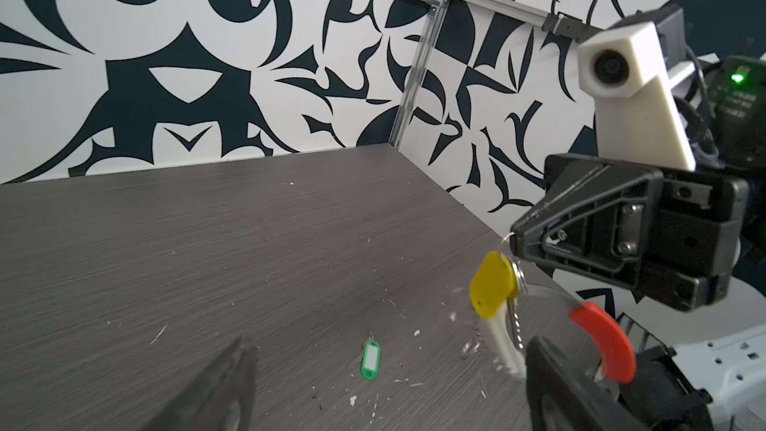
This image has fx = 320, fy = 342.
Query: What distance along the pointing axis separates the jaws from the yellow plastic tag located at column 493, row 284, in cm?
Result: 6.4 centimetres
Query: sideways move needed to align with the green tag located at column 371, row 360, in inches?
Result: 0.7 inches to the left
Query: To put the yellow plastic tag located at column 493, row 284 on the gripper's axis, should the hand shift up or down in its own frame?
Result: Down
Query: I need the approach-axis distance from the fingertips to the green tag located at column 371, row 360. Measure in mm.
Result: 215 millimetres
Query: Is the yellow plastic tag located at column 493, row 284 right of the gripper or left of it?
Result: Right
